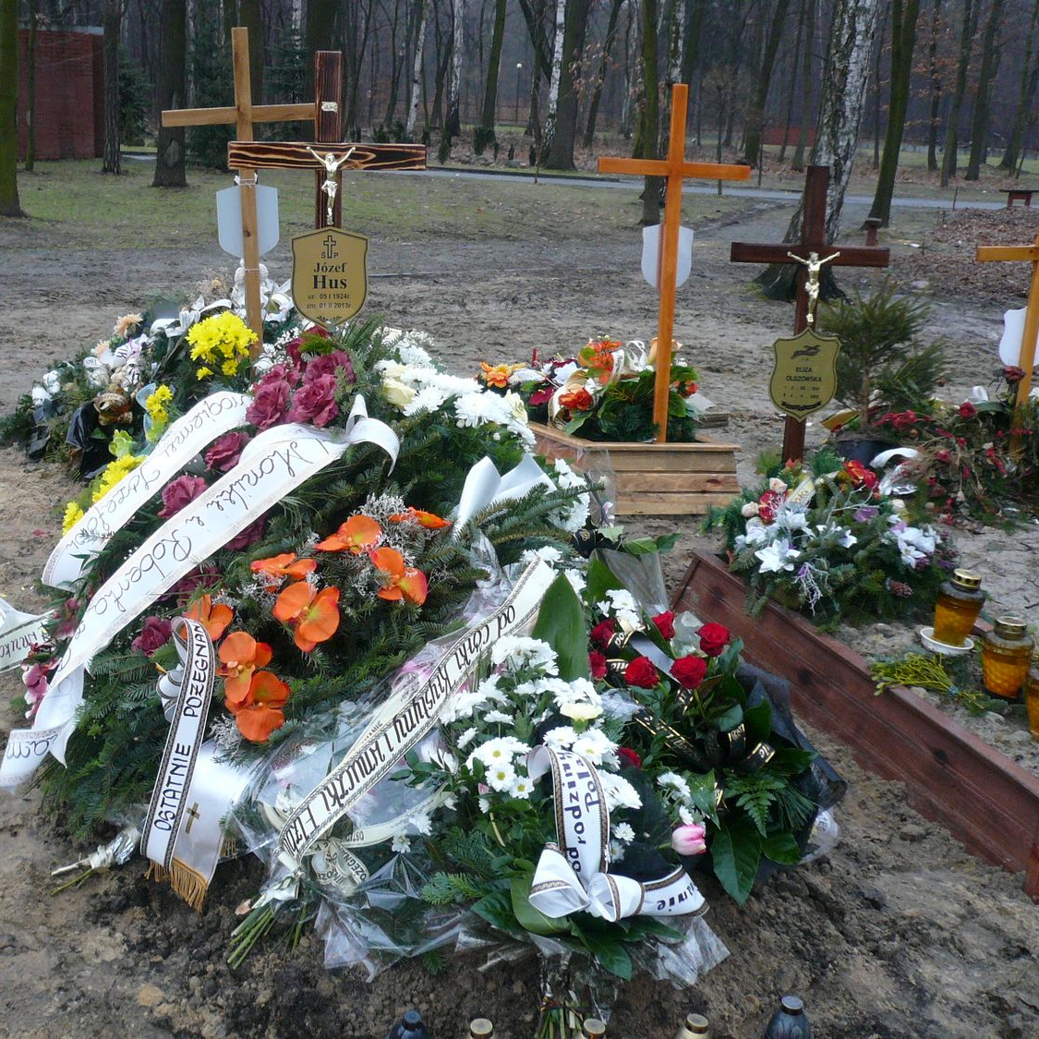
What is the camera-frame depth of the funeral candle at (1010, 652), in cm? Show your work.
Edge pixels: (1014, 617), (996, 696)
True size across the view ≈ 18.6 cm
Size in pixels = √((1014 - 996)² + (696 - 617)²) = 81 px
Focal length ≈ 1240 px
Distance from the camera = focal length × true size / size in pixels = 1240 × 18.6 / 81 = 284.7 cm
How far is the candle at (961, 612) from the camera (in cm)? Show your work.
Edge pixels: (971, 571), (943, 643)
True size across the view ≈ 19.6 cm
Size in pixels = √((971 - 943)² + (643 - 571)²) = 77 px
Distance from the camera = focal length × true size / size in pixels = 1240 × 19.6 / 77 = 315.6 cm
